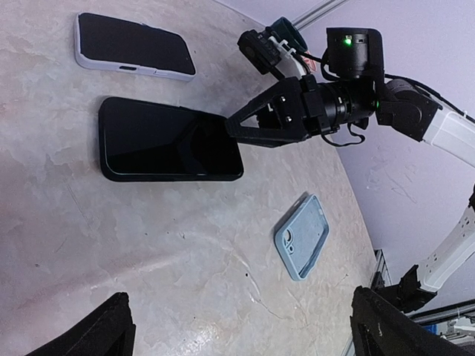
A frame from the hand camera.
the phone at x=151, y=142 lateral side relative to the gripper: Left.
the case at x=300, y=239 left or right of hand: Right.
the phone at x=151, y=142 distance along gripper axis: 15 cm.
gripper approach distance the case at x=300, y=239: 22 cm.
